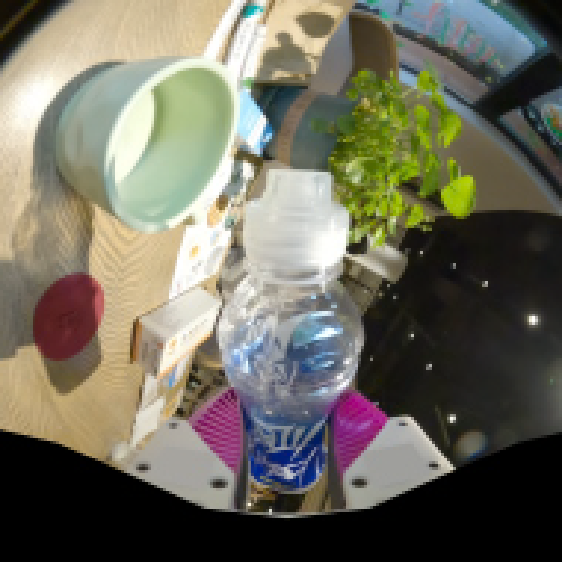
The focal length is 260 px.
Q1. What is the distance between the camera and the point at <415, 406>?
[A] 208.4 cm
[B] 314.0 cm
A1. [B]

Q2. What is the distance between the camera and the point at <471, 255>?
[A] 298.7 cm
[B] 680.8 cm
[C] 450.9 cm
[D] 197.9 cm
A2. [A]

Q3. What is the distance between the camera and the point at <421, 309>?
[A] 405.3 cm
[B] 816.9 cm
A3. [A]

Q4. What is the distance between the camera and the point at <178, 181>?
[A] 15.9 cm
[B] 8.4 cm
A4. [A]

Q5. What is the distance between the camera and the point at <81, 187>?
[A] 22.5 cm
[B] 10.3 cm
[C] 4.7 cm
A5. [B]

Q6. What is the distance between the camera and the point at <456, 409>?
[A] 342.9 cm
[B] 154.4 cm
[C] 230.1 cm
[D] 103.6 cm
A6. [C]

